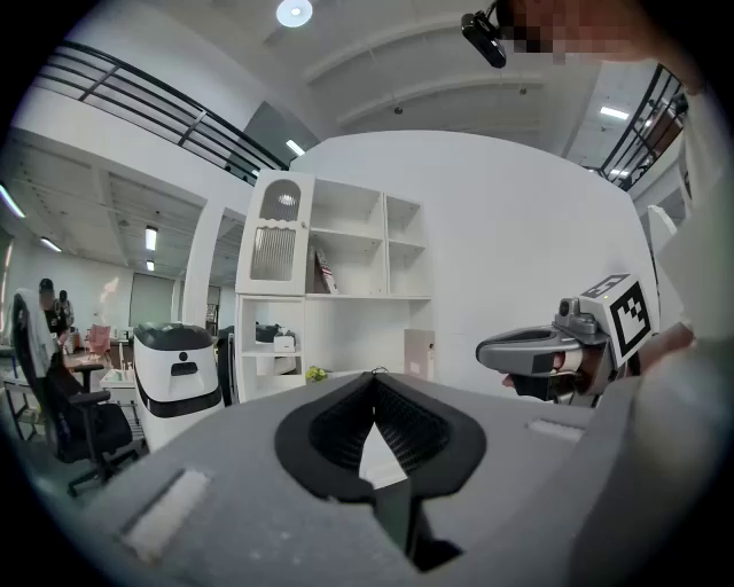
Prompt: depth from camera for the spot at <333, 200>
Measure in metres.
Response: 0.983 metres

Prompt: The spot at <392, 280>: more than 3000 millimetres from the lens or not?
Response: No

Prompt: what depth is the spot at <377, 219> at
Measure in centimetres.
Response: 98.2 centimetres

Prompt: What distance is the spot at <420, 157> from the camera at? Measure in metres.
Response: 1.117 metres

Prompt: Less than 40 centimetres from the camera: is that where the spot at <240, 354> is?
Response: No

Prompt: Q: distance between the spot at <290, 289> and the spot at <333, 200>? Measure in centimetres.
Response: 63.4 centimetres

